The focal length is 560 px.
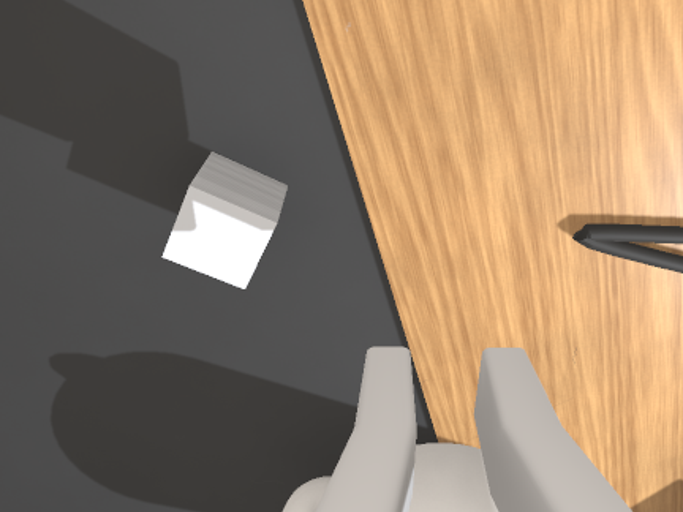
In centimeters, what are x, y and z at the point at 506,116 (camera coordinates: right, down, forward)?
(4.6, -3.9, 15.1)

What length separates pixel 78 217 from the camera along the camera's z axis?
0.579 feet

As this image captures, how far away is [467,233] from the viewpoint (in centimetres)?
17.1

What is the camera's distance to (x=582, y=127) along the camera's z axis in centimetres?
15.2

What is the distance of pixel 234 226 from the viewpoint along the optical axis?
0.149 meters

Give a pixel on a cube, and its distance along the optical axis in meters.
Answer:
(225,220), 0.148 meters

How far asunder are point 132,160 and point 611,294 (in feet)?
0.512

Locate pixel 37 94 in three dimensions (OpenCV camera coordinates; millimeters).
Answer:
(-82, -44, 157)

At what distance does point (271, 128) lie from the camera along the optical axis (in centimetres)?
15.9

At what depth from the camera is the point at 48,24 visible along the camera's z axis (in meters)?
0.147

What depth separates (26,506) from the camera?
252 mm

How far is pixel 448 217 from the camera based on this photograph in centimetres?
16.8
